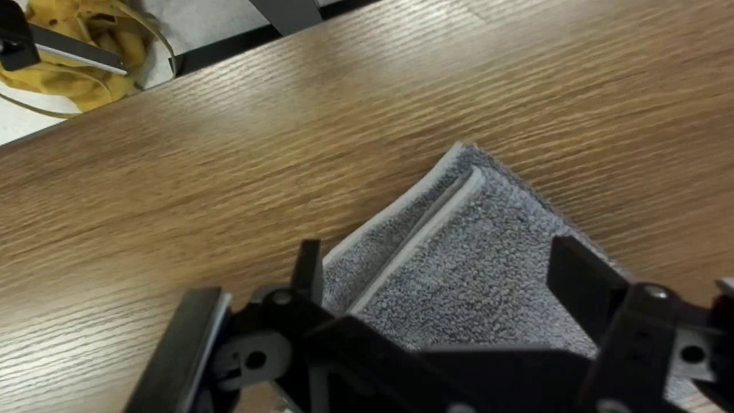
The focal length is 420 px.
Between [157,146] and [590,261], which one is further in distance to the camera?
[157,146]

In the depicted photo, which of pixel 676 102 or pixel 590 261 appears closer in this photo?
pixel 590 261

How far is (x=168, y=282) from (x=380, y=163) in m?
0.14

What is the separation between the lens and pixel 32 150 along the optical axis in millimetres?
238

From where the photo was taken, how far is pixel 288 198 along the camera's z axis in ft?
0.77

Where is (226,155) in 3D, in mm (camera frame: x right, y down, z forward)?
(-79, -30, 233)

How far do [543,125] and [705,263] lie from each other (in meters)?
0.12

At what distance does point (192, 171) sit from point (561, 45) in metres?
0.21

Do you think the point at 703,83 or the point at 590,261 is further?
the point at 703,83

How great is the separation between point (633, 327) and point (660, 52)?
0.18 meters

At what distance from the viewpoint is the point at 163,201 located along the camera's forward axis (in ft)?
0.79

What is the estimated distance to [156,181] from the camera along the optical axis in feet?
0.78

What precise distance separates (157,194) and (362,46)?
0.461ft

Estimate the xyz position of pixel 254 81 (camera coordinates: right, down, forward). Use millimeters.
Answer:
(-61, -68, 226)

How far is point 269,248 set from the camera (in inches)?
9.48

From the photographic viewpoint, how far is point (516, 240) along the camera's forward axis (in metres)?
0.22

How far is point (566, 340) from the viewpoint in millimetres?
227

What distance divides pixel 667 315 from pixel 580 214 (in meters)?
0.14

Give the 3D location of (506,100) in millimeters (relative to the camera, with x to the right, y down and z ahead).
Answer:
(72, -57, 221)

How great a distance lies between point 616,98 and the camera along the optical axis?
0.22 metres

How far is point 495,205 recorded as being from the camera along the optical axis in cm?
21.8
